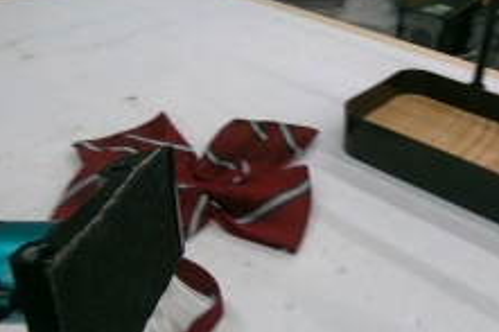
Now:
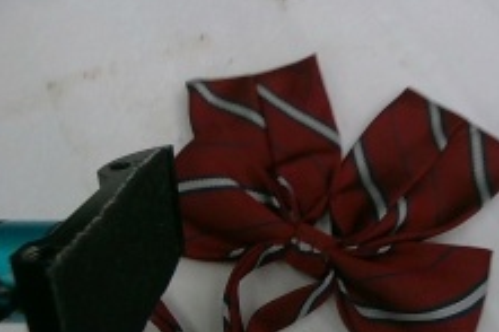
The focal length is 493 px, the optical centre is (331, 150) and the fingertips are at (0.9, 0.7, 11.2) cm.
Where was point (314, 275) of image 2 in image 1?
[195, 206]
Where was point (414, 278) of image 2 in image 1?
[260, 185]
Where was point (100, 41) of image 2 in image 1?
out of view
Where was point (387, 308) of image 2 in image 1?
[249, 208]
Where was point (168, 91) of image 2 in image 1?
[59, 156]
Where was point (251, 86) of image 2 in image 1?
[123, 136]
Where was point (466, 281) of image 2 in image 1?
[294, 179]
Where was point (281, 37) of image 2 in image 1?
[137, 116]
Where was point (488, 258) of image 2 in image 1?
[306, 169]
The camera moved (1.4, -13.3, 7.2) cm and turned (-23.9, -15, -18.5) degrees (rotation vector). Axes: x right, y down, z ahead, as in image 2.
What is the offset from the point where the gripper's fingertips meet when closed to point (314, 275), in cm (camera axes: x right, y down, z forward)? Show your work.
Same point in image 1: (195, 206)
Lens distortion: small
With the camera's turn undone = (195, 206) rotated by (23.9, 15, 18.5) degrees = (347, -27)
Parallax in y = -27 - 275 = -302 px
Pixels from centre = -27 - 150 = -177 px
Depth = (focal length × move down - pixels from centre × move ahead) / parallax = (493 × (-13.3) - (-177) × 7.2) / (-302) = (-6556.9 - (-1274.4)) / (-302) = -5282.5 / (-302) = 17.5 cm
Right of the camera = (x - centre x) × depth / focal length = (314 - 331) × 17.5 / 493 = -0.6 cm
Down from the camera = (y - centre y) × depth / focal length = (275 - 150) × 17.5 / 493 = 4.4 cm
Offset = (right, down, depth) - fingertips = (-0.6, 4.4, 17.5) - (0.9, 0.7, 11.2) = (-1.5, 3.7, 6.3) cm
Between the fingers? no
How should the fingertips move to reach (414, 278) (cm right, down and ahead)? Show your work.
Same point in image 1: (260, 185)
Lens distortion: small
With the camera's turn undone = (260, 185) rotated by (23.9, 15, 18.5) degrees = (416, -30)
Parallax in y = -30 - 278 = -308 px
Pixels from centre = -30 - 150 = -180 px
Depth = (focal length × move down - pixels from centre × move ahead) / parallax = (493 × (-13.3) - (-180) × 7.2) / (-308) = (-6556.9 - (-1296)) / (-308) = -5260.9 / (-308) = 17.1 cm
Right of the camera = (x - centre x) × depth / focal length = (414 - 331) × 17.1 / 493 = 2.9 cm
Down from the camera = (y - centre y) × depth / focal length = (278 - 150) × 17.1 / 493 = 4.4 cm
Offset = (right, down, depth) - fingertips = (2.9, 4.4, 17.1) - (0.9, 0.7, 11.2) = (2.0, 3.7, 5.9) cm
Between the fingers? no
